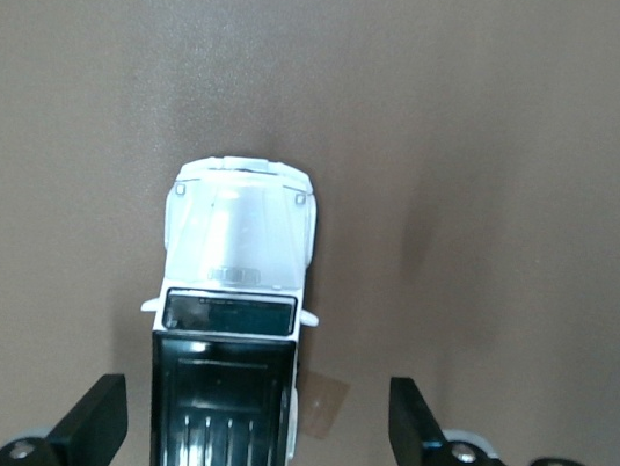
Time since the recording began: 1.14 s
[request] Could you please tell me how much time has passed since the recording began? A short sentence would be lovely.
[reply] 1.14 s have passed since the recording began.
[request] Compute the depth of the surface at (260, 78) in camera coordinates. Reply in plain English.
[reply] About 17 centimeters.
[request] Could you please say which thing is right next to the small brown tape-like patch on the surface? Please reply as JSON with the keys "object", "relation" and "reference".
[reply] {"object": "toy car", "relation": "next to", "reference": "brown tape-like patch"}
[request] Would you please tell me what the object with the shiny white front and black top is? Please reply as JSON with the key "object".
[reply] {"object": "toy car"}
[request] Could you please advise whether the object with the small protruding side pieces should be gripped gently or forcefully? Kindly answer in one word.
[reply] Gently
[request] From where this photo was taken, how far away is the jeep near (236, 259)? Reply in plain English.
[reply] That's 15 centimeters.
